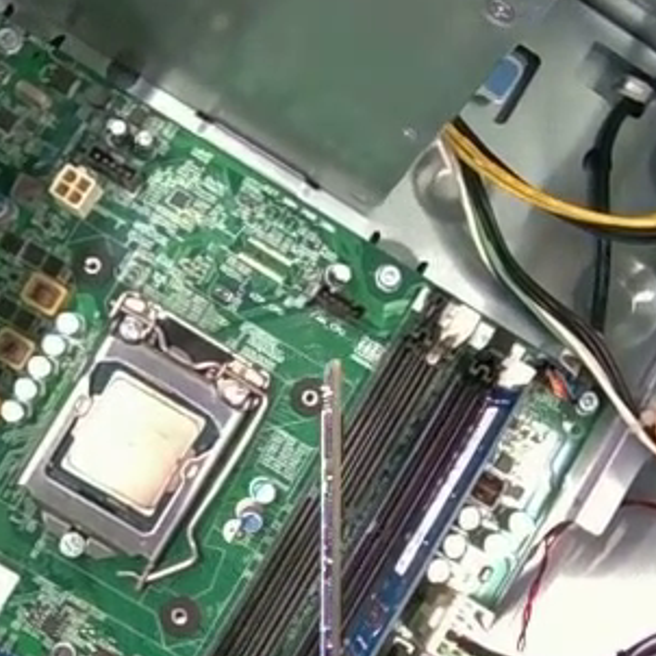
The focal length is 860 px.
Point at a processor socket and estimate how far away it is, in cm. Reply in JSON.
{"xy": [166, 407], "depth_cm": 24.9}
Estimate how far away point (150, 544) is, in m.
0.248
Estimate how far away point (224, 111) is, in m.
0.249
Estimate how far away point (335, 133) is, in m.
0.220
